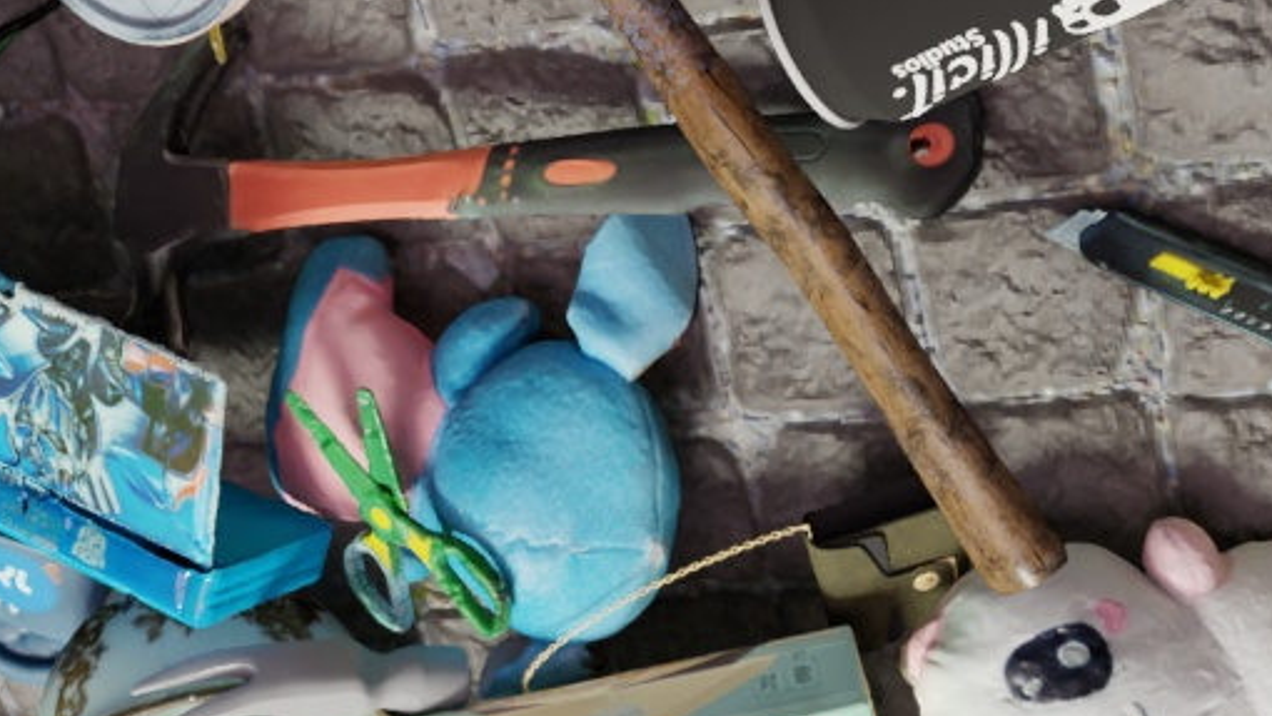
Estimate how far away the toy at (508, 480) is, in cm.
91.6
